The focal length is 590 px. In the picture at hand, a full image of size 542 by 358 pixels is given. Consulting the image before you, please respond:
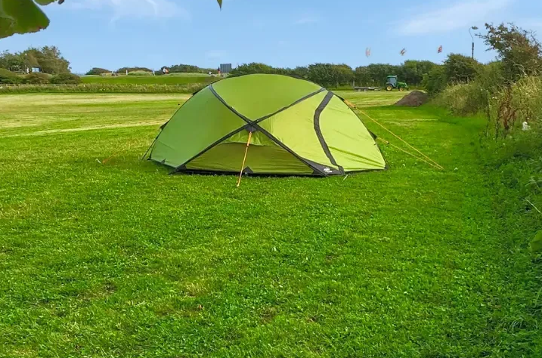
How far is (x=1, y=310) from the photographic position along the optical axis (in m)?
3.70

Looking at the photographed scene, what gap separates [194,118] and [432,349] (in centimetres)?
565

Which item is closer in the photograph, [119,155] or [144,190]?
[144,190]

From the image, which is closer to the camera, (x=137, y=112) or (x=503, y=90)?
(x=503, y=90)

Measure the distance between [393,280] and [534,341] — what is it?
3.69ft

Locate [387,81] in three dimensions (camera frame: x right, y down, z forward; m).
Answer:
(10.62, -8.87, 54.29)

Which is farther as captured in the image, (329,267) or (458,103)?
(458,103)

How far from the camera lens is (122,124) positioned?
1712cm

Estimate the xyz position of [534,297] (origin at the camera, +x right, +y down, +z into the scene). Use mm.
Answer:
(1626, 733, 3687)

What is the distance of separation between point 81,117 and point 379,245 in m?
18.0

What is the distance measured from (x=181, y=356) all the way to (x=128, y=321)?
57cm

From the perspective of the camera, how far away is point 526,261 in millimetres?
4345

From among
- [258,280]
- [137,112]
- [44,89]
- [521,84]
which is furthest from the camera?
[44,89]

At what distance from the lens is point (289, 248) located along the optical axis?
4834mm

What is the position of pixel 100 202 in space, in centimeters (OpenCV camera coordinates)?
(-190, 27, 650)

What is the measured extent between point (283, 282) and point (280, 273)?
19 centimetres

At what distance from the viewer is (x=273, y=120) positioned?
7.65 m

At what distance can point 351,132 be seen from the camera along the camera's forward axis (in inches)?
331

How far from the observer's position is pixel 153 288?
3997 mm

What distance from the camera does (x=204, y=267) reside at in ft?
14.5

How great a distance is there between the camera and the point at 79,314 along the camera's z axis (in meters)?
3.62

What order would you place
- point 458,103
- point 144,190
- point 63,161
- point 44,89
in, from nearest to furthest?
point 144,190, point 63,161, point 458,103, point 44,89

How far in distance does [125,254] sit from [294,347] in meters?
2.11
